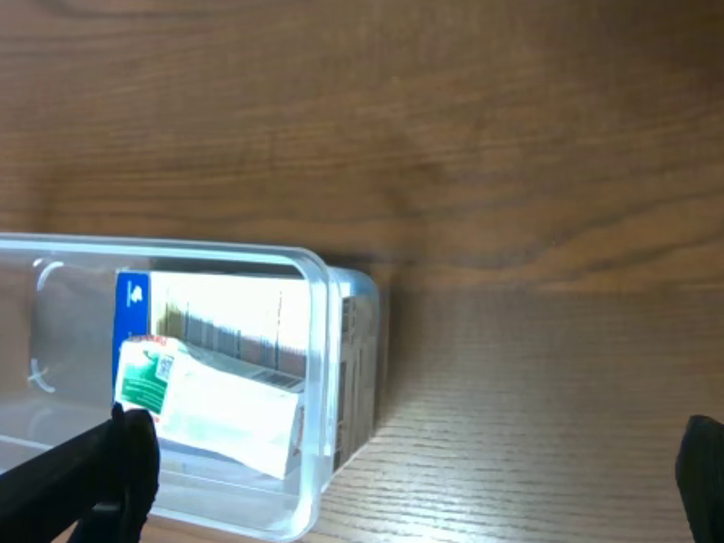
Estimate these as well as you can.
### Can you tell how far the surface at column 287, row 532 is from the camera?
0.238 metres, roughly.

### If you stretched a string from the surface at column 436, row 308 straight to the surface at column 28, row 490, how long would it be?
Somewhere around 0.258 metres.

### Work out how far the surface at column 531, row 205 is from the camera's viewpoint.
Around 0.293 metres.

